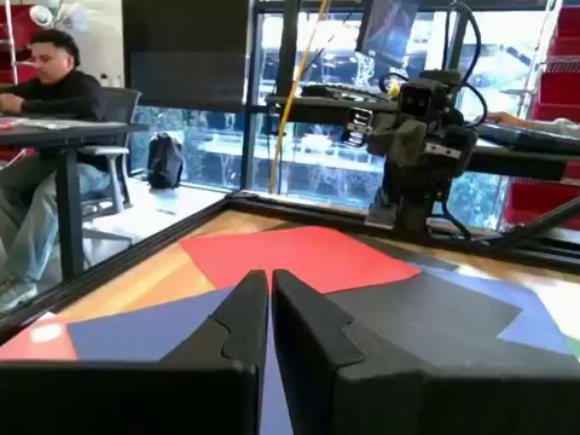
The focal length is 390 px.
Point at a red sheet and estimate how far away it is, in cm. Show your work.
Location: (334, 261)
Endpoints: (193, 260), (398, 260)
Size in pixels = 398 - 193 = 205 px
Physical size ~ 33.2 cm
Distance = focal length * physical size / size in pixels = 390 * 33.2 / 205 = 63.2 cm
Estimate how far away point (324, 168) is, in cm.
350.2
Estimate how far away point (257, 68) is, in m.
3.45
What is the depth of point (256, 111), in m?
3.49
